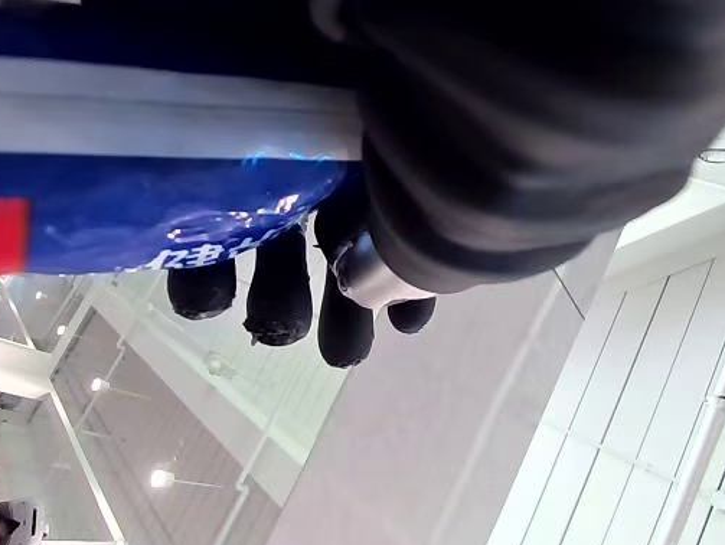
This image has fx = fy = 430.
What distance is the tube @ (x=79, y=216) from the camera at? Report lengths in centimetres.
Measured from the camera, the tube @ (x=79, y=216) is 6.4 cm away.

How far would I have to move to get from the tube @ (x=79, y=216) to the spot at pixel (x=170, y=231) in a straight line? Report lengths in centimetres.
A straight line from the tube @ (x=79, y=216) to the spot at pixel (x=170, y=231) would be 1.5 cm long.

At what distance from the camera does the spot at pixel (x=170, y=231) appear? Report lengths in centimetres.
The camera is separated from the spot at pixel (x=170, y=231) by 7.6 cm.

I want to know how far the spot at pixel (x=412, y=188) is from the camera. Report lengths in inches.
Measured from the camera, the spot at pixel (x=412, y=188) is 2.8 in away.

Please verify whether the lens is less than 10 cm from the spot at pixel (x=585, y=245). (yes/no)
yes

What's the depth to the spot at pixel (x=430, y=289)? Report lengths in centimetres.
The spot at pixel (x=430, y=289) has a depth from the camera of 8.6 cm.

